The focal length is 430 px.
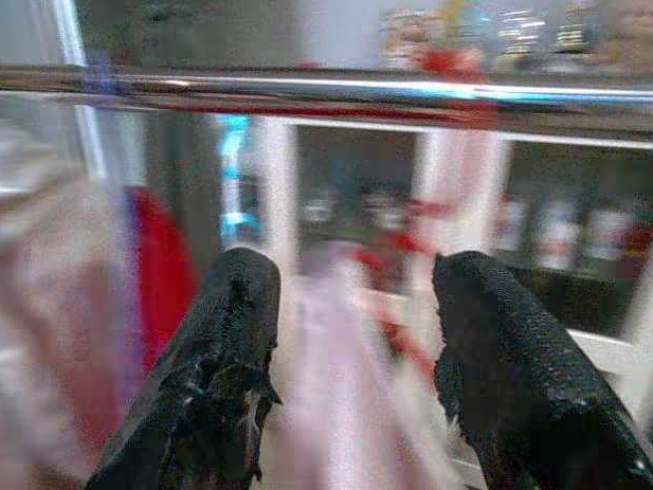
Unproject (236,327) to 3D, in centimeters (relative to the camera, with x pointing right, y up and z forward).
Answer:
(-1.4, -1.3, 6.9)

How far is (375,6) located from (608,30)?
1.520 ft

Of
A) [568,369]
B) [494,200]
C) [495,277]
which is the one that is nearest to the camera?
[568,369]

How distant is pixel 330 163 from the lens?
866 millimetres

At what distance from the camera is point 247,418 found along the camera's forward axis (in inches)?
2.66

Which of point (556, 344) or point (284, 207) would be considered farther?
point (284, 207)

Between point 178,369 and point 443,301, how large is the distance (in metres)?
0.056

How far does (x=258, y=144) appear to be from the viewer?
0.891 m

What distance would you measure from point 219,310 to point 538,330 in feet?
0.166

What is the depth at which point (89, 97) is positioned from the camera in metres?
0.221

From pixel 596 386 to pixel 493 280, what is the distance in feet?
0.083

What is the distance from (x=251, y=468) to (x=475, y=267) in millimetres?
55

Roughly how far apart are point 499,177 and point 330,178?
1.066 feet

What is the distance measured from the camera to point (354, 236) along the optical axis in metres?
0.912

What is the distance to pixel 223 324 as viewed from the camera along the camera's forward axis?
0.068 m

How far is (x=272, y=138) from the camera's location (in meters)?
0.848

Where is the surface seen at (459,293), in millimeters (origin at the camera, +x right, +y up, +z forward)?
(26, -10, 85)

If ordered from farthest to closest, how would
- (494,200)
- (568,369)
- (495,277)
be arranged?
(494,200), (495,277), (568,369)

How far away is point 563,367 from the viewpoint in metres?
0.061

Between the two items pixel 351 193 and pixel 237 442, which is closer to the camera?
pixel 237 442

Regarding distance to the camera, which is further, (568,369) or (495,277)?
(495,277)

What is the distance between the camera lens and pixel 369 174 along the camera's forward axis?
84.9 centimetres

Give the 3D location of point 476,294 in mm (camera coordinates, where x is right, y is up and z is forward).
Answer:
(28, -9, 79)
